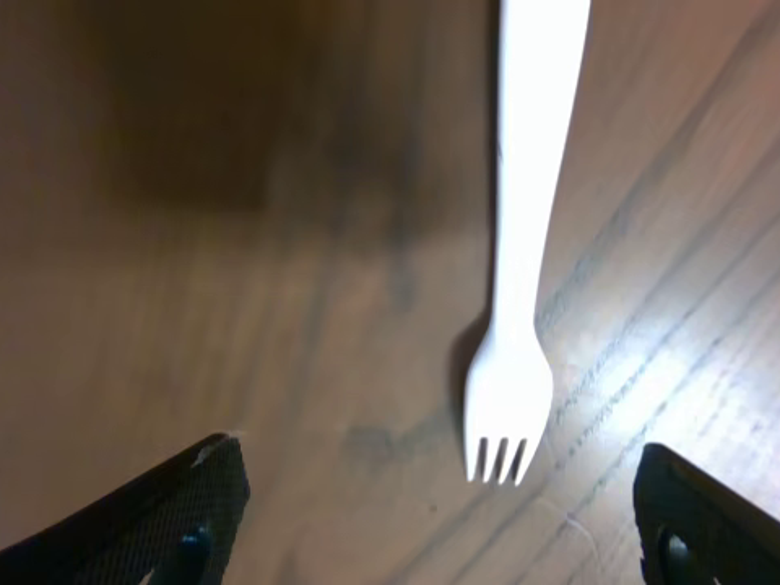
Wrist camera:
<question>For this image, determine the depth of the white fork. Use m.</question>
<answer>0.140 m</answer>
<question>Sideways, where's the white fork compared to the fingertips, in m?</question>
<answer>0.026 m right</answer>
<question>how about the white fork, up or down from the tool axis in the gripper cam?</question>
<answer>up</answer>
